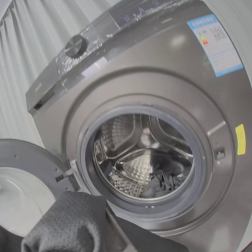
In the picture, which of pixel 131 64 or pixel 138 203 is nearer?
pixel 131 64

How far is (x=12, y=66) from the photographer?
1.015 meters

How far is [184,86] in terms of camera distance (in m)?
0.226

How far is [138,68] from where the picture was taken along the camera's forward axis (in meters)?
0.241

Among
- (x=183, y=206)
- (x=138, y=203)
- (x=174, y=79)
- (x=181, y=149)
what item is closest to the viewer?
(x=174, y=79)

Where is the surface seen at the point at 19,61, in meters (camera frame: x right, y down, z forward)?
(-1.142, -0.803, 0.969)

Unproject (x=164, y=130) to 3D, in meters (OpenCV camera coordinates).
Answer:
(0.164, 0.017, 0.530)

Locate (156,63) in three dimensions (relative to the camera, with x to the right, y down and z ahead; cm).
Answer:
(6.2, -11.8, 22.8)

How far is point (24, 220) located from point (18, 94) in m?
1.440

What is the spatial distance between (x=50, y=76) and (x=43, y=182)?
0.316m

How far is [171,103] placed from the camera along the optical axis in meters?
0.244

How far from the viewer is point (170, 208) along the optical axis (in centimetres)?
28.0

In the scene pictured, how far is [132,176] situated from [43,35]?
1.398 m

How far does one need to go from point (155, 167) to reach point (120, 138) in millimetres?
231

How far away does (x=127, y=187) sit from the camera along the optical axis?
1.808 feet

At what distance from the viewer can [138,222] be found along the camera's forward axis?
0.311 metres

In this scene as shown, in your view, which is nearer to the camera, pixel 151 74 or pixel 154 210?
pixel 151 74

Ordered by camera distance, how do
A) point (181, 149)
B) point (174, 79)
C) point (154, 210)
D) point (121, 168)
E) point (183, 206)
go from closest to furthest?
point (174, 79) < point (183, 206) < point (154, 210) < point (181, 149) < point (121, 168)

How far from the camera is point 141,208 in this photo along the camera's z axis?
13.50 inches

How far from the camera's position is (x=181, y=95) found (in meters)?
0.234

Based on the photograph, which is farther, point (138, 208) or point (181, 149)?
point (181, 149)

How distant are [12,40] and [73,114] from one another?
1.777 m

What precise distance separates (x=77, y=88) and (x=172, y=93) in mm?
215
